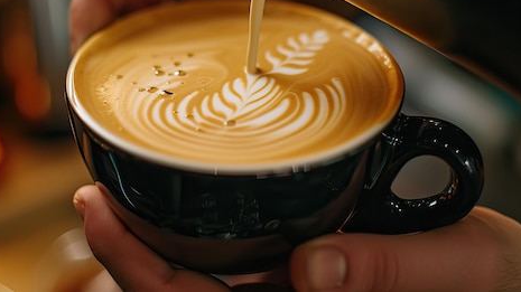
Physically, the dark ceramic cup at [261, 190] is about 12.9 centimetres in length.
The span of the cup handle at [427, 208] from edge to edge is 3.8 centimetres.
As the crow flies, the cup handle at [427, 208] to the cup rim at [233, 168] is 8.3 centimetres.
